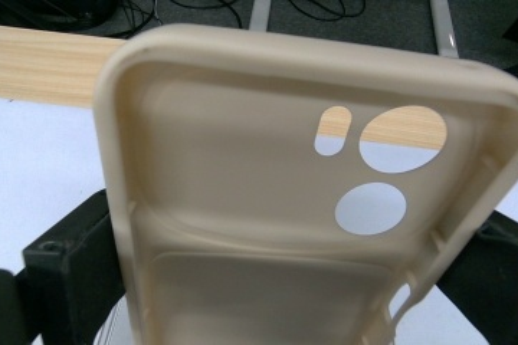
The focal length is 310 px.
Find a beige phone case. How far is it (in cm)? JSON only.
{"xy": [258, 216], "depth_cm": 7.5}
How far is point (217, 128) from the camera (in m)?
0.063
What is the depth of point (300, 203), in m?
0.073
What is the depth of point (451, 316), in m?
0.174
